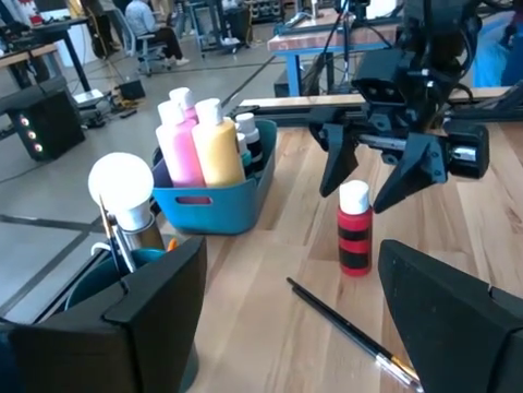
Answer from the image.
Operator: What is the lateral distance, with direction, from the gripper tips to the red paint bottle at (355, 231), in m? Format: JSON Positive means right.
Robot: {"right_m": 0.076}
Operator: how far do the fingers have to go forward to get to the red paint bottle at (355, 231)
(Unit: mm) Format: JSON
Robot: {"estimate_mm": 206}
